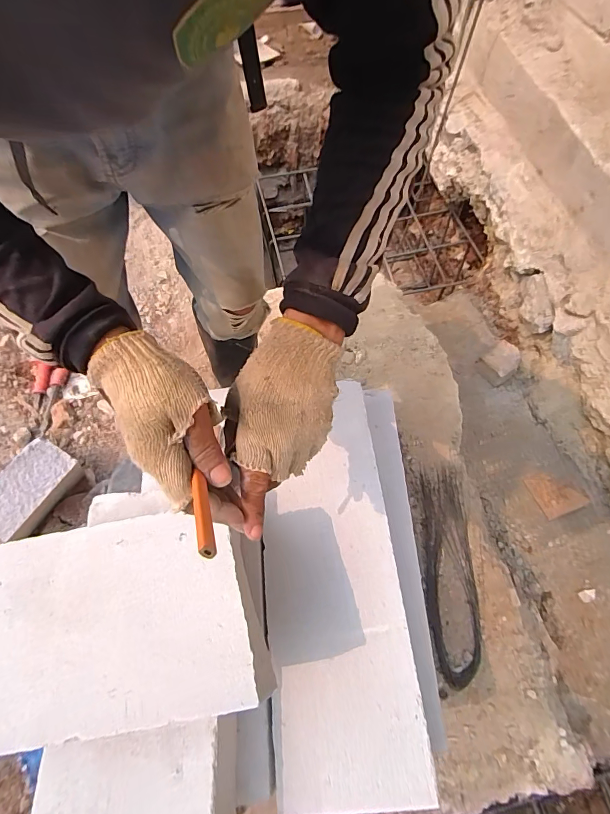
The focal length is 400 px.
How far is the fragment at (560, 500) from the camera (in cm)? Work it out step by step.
Opposite edges: (538, 473), (565, 515)
Actual size ≈ 15.3 cm
Size in pixels = sqrt((565 - 538)^2 + (515 - 473)^2) = 50 px
Depth = focal length * actual size / size in pixels = 400 * 15.3 / 50 = 122.4 cm
